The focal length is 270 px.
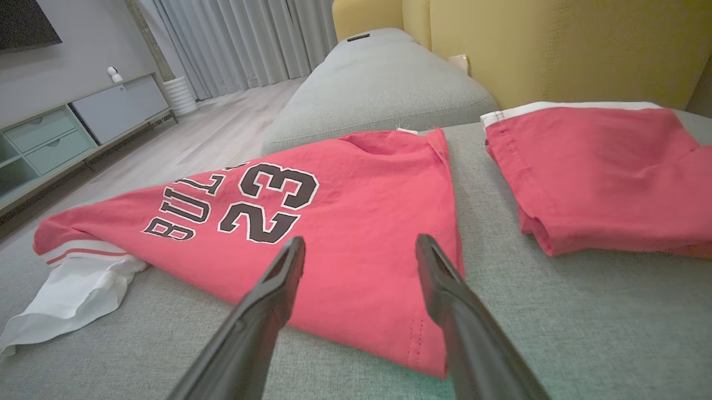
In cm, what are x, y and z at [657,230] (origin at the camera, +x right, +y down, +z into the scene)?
(15.8, 0.4, 13.7)

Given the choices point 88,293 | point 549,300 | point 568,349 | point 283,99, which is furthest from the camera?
point 283,99

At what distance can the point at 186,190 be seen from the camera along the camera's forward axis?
11.28 inches

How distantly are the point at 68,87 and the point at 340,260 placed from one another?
3.162 meters

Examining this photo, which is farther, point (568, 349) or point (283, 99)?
point (283, 99)

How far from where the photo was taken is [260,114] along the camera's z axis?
2.313 metres

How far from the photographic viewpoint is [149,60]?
114.43 inches

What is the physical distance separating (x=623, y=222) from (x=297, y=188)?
0.243m

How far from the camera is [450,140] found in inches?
13.37

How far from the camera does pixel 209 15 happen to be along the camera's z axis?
3.082 meters

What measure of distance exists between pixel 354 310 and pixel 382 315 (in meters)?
0.017

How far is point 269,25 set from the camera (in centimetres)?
314.0

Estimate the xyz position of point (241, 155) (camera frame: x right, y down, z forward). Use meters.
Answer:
(-0.669, -0.389, 1.589)

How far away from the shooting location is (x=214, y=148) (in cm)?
182.6

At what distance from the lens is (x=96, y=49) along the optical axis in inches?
91.50

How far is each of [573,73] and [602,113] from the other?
1.148 feet

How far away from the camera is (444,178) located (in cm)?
24.5

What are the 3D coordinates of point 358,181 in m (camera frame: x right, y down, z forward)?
(0.002, -0.040, 0.272)

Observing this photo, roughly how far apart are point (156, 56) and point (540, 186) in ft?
12.822

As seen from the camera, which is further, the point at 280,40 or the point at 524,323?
the point at 280,40

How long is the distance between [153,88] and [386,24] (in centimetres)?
223.1

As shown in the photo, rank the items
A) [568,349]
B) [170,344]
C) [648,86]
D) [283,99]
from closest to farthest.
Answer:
1. [568,349]
2. [170,344]
3. [648,86]
4. [283,99]

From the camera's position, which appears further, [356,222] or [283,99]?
[283,99]
